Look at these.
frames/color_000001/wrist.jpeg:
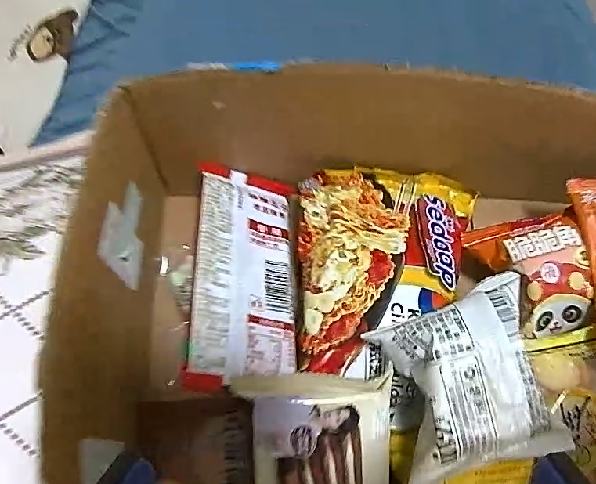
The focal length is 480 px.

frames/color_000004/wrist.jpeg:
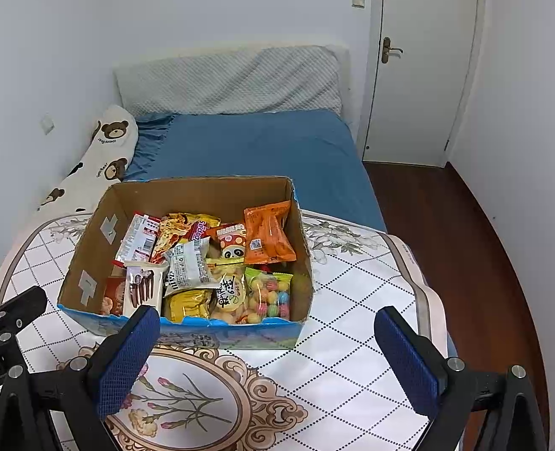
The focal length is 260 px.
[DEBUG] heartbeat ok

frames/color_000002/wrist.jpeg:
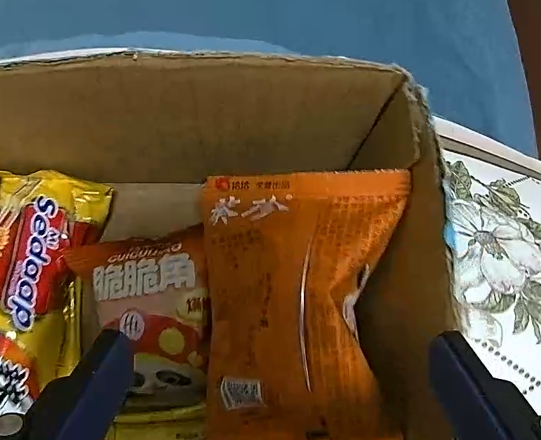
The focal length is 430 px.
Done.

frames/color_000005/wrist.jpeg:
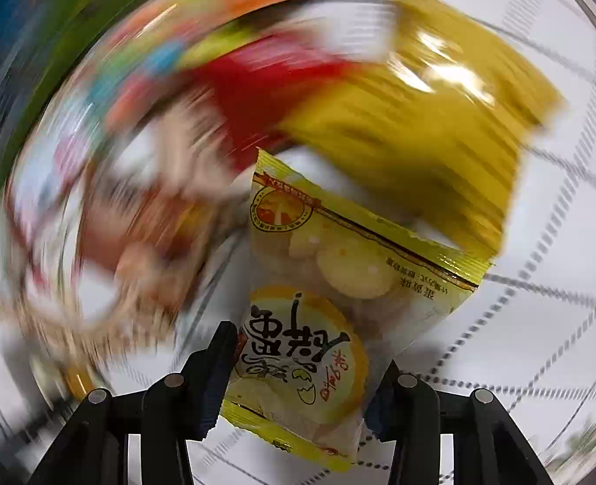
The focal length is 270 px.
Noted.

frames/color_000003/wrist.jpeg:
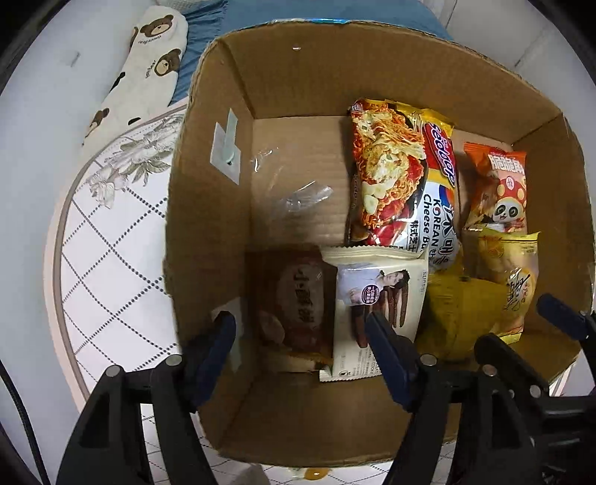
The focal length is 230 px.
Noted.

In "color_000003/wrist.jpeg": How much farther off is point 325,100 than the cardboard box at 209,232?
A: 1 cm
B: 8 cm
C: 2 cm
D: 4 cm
D
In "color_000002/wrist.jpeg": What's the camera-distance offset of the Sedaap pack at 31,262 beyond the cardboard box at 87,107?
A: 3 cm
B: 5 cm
A
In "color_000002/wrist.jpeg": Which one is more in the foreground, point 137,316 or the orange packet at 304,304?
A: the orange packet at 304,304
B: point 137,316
A
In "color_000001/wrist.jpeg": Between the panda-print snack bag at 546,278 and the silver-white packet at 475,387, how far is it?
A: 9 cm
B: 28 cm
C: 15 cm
A
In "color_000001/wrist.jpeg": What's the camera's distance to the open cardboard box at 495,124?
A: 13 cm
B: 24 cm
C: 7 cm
B
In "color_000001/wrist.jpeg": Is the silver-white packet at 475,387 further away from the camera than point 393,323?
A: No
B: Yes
A
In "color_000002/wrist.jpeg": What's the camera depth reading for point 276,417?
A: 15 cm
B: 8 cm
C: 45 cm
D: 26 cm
A
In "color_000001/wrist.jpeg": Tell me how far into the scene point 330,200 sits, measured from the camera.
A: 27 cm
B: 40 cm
A
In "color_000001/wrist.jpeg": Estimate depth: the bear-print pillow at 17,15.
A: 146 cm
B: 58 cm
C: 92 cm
C
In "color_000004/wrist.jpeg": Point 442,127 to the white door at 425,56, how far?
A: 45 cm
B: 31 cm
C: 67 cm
C
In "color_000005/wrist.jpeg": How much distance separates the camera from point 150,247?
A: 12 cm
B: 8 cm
A
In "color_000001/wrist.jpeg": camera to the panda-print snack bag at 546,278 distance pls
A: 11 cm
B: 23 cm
B
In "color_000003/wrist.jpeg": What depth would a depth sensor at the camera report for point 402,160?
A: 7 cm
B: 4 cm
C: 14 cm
C
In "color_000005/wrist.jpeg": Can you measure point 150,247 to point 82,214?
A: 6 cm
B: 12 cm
A
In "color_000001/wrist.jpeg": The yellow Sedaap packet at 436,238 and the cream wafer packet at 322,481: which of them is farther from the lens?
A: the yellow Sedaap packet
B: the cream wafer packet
A
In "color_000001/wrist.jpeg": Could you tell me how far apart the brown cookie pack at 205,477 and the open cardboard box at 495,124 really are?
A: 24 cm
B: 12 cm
A
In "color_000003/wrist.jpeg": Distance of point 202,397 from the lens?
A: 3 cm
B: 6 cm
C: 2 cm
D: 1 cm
B
